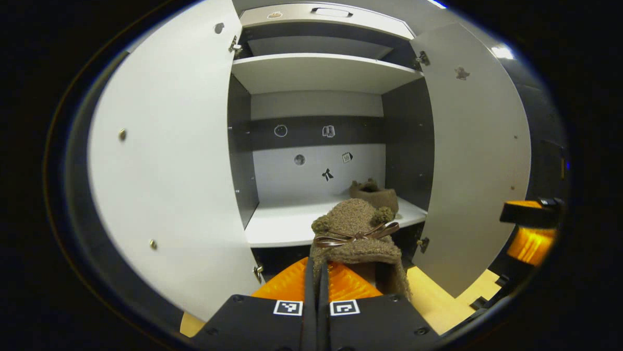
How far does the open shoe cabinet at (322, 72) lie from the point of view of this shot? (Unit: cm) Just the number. 37.2
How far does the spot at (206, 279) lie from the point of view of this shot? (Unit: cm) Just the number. 13.5
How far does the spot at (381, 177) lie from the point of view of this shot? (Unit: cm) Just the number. 60.6
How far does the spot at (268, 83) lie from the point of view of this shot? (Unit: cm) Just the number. 42.4
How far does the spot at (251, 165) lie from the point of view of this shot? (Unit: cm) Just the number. 52.1
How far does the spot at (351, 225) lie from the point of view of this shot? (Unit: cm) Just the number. 14.8
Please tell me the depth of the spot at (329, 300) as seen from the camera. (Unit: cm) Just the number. 6.8
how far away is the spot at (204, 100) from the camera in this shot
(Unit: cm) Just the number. 17.8
